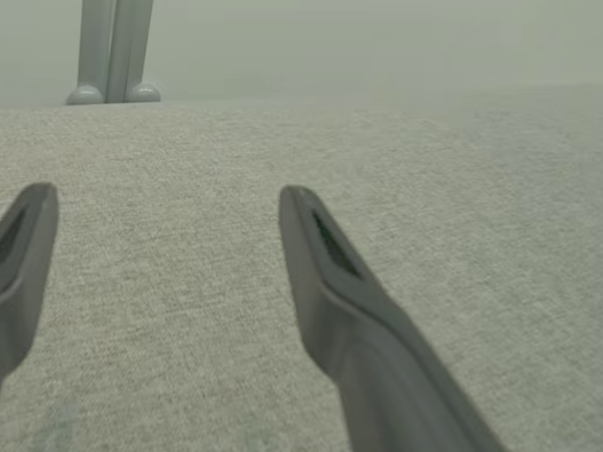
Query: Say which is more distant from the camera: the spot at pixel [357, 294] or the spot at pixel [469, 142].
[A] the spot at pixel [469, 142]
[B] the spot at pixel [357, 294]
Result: A
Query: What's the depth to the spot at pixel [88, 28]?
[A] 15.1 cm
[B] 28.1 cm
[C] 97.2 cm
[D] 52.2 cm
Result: D
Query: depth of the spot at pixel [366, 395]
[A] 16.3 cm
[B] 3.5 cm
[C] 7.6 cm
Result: C
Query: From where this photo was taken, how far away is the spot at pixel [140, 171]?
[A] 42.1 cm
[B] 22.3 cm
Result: B
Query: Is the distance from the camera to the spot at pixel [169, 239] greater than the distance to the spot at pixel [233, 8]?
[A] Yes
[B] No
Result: B
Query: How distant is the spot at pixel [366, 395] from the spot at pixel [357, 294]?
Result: 1.4 cm.
